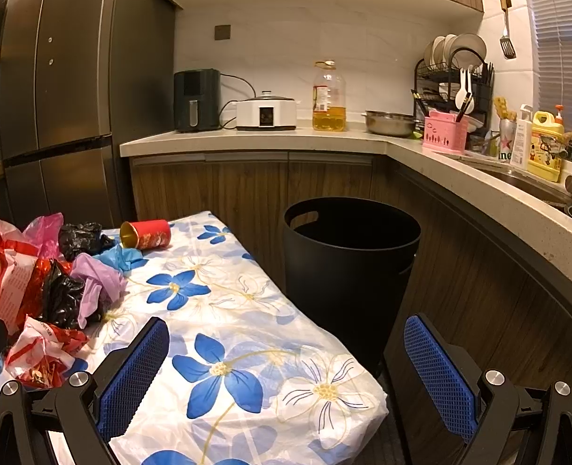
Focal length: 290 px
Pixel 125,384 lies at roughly 69 millimetres from the camera.
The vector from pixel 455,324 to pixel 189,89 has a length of 1322 millimetres.
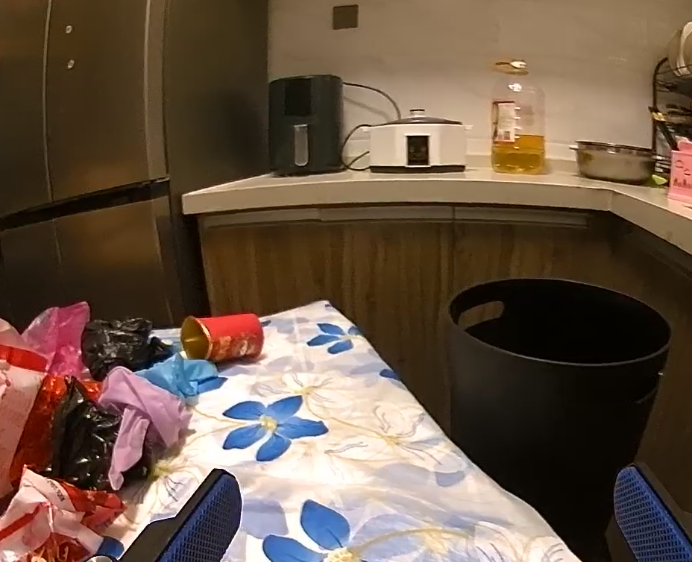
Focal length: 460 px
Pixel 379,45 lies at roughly 1379 millimetres from the camera.
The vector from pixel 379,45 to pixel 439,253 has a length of 846 millimetres.
